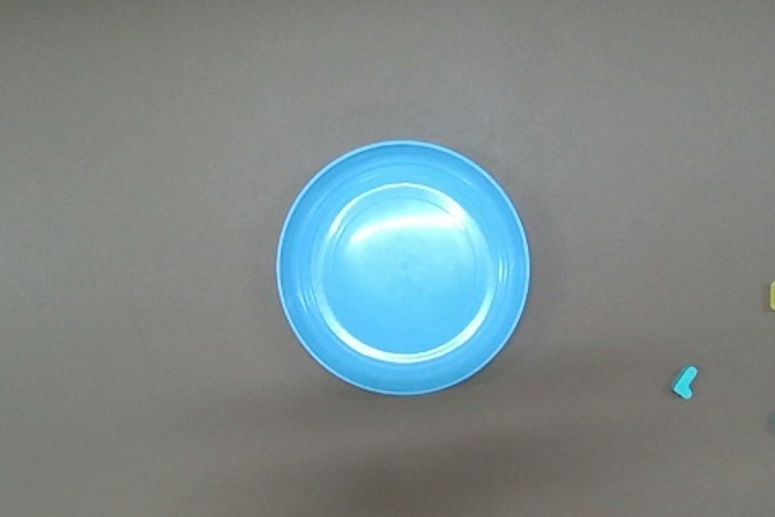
(1) For a 80 millimetres opening, is the blue plate narrow enough?
Solution: Nope
(2) distance camera the blue plate
I need it in mm.
Solution: Approx. 502 millimetres
